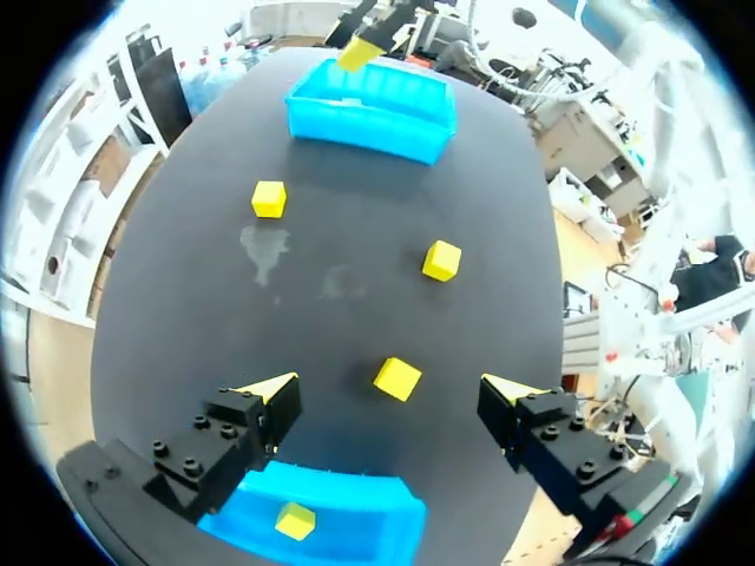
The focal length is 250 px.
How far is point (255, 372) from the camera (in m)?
0.21
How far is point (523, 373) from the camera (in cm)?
27.7
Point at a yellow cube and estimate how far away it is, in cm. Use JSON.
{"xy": [398, 377], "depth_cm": 21.3}
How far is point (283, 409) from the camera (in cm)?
8.5
